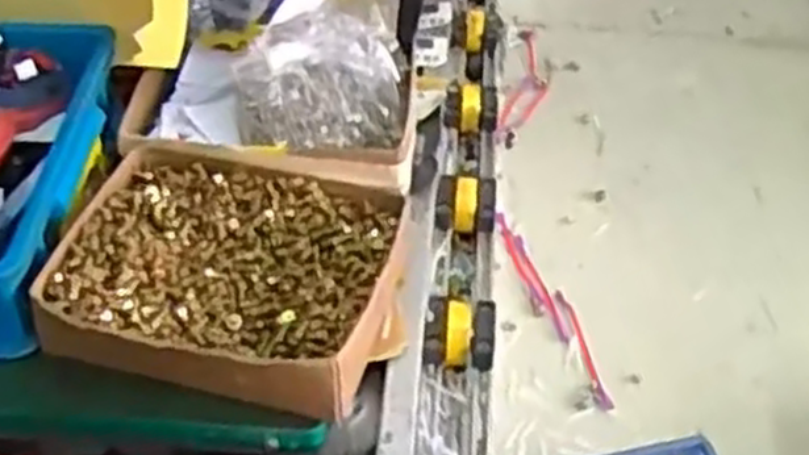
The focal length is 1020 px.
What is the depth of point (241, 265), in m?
0.668
